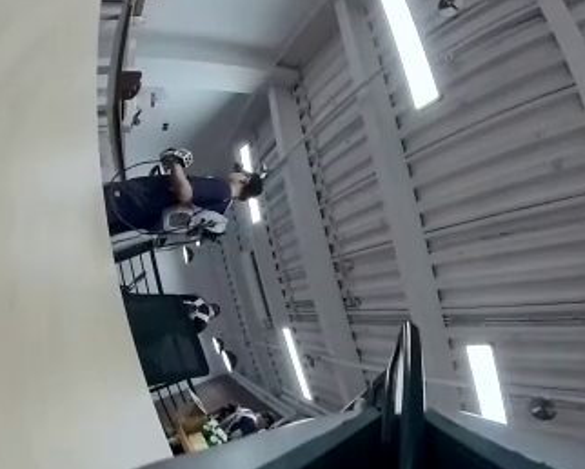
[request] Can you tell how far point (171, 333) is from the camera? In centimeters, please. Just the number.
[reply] 128.5
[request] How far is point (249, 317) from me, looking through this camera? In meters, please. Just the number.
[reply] 5.370
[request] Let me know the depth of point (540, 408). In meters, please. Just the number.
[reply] 1.024
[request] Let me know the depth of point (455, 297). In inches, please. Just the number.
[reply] 85.8
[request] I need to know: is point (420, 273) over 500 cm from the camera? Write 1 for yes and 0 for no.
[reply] 0
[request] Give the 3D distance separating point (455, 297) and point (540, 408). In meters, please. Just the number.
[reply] 1.276
